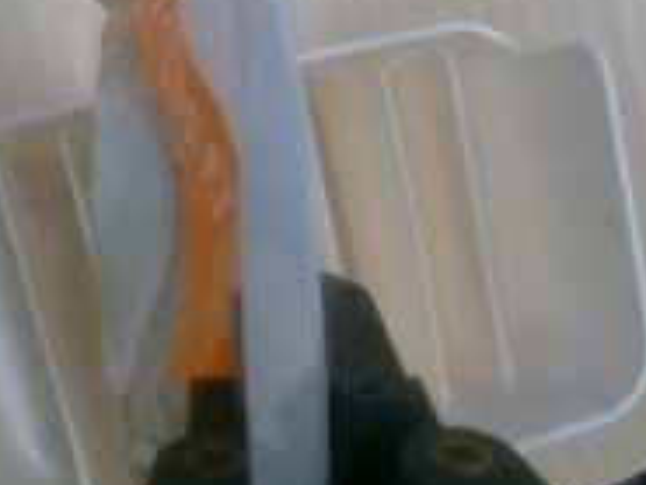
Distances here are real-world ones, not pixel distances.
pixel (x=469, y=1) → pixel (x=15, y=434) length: 26.5 centimeters
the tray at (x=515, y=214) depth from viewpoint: 30.5 centimeters
